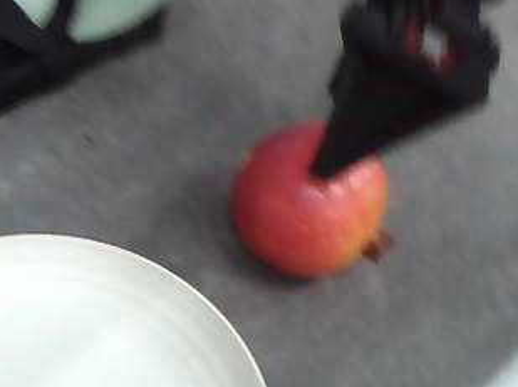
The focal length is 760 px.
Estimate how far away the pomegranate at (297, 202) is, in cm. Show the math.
Actual size ≈ 8.3 cm
Edges: (234, 224), (385, 174)
Size in the image = sqrt((385 - 234)^2 + (224 - 174)^2) = 159 px
Depth = focal length * actual size / size in the image = 760 * 8.3 / 159 = 39.7 cm
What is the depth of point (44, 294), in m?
0.381
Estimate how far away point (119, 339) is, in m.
0.379
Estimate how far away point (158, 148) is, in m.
0.466
